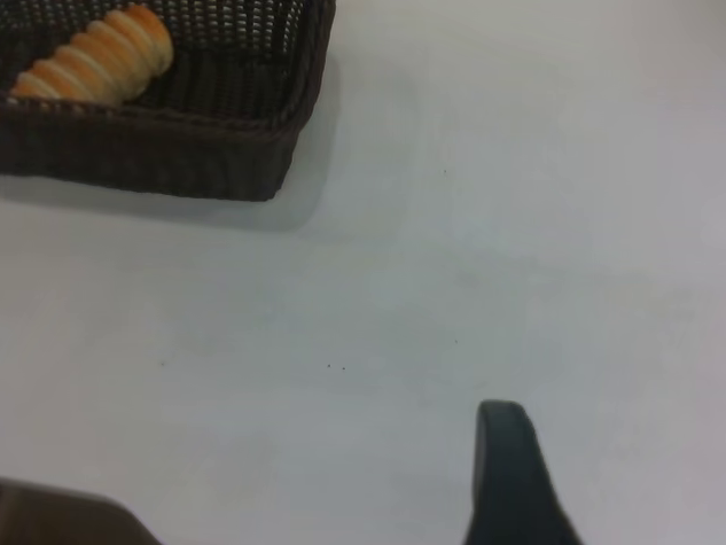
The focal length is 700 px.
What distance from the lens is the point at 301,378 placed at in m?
0.45

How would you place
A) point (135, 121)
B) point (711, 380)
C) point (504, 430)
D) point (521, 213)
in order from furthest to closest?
point (521, 213) > point (711, 380) > point (135, 121) > point (504, 430)

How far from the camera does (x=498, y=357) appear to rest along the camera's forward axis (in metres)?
0.47

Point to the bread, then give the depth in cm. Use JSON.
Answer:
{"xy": [95, 61], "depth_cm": 47.5}

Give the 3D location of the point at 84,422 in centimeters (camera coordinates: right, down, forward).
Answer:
(-17.0, 9.2, 42.8)

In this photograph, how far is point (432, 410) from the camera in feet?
1.46

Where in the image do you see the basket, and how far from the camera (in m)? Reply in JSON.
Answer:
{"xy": [168, 124], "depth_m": 0.412}

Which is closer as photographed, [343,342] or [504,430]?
[504,430]

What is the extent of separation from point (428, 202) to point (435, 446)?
0.18 meters

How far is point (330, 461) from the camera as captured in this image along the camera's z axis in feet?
1.39

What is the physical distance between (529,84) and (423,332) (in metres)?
0.25

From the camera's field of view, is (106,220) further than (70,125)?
Yes

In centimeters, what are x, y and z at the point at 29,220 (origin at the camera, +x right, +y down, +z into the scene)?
(-23.6, -3.6, 49.6)

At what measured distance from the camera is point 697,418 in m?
0.45

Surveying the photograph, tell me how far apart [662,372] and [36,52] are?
1.741 feet

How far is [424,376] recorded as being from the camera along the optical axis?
455 mm

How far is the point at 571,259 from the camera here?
507mm

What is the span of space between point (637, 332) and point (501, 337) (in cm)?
9.3

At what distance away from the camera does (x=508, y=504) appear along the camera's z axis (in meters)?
0.09
